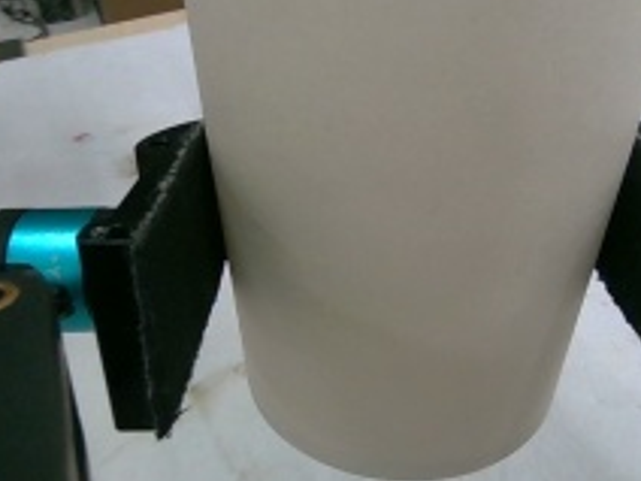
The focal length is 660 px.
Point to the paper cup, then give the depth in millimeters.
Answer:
(427, 146), 71 millimeters

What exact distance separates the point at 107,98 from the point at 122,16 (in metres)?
1.596

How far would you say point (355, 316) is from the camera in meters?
0.088

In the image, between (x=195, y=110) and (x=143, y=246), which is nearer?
(x=143, y=246)

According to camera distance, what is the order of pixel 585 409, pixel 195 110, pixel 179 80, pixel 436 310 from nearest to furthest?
pixel 436 310, pixel 585 409, pixel 195 110, pixel 179 80

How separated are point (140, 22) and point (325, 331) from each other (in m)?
0.450

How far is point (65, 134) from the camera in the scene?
35.5cm

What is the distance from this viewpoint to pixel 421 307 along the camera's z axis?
0.279 feet

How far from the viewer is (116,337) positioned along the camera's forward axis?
71mm

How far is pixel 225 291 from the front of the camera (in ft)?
0.837

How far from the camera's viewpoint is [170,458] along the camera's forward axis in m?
0.200

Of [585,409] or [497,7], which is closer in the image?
[497,7]

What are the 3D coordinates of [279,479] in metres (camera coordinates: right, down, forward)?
(-0.011, 0.068, 0.193)

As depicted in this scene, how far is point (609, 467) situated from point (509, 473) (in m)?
0.029

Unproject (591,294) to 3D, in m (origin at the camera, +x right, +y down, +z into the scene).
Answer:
(0.102, 0.020, 0.243)

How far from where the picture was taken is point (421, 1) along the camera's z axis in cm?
6.1

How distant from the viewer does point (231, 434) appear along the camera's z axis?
0.674 feet
